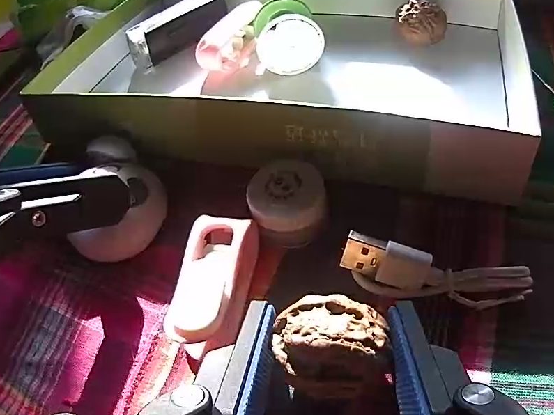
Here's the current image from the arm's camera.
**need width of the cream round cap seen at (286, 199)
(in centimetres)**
Around 2.7 centimetres, I'd say.

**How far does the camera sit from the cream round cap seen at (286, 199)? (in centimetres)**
About 14.2 centimetres.

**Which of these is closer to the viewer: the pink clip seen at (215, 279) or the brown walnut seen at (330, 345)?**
the brown walnut

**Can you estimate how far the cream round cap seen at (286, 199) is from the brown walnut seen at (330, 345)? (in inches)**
I get 2.2 inches.

